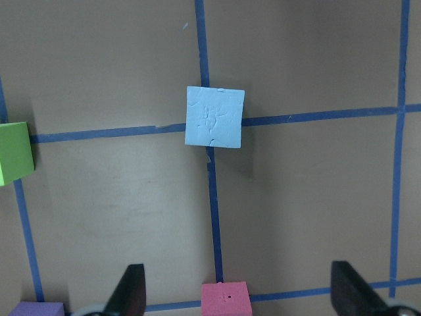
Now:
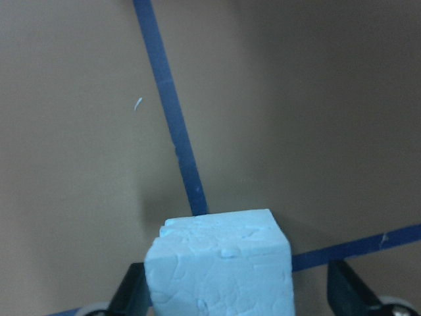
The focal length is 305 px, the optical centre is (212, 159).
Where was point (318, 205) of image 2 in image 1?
[262, 94]
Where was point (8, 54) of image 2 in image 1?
out of view
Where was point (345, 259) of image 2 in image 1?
[270, 124]
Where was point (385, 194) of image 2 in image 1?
[295, 95]
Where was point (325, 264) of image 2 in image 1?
[260, 125]
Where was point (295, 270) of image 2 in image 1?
[245, 126]
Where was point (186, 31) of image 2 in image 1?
out of view
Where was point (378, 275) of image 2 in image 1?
[284, 135]
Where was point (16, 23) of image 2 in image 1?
out of view
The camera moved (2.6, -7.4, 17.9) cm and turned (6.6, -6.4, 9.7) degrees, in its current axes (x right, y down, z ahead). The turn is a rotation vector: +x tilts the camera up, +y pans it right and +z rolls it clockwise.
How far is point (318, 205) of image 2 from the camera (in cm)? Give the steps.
Match in image 1: (262, 94)
Lens distortion: small
With the camera's turn undone = (262, 94) rotated by (-6.6, 6.4, -9.7) degrees = (287, 118)
Parallax in y = 118 − 205 = -87 px
Pixels from centre = 118 − 159 = -41 px
Depth = (focal length × move down − pixels from centre × move ahead) / parallax = (305 × (-7.4) − (-41) × 17.9) / (-87) = (-2257 − (-733.9)) / (-87) = -1523.1 / (-87) = 17.5 cm
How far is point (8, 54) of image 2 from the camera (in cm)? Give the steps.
Match in image 1: out of view, so can't triangulate
Estimated depth ≈ 17.5 cm
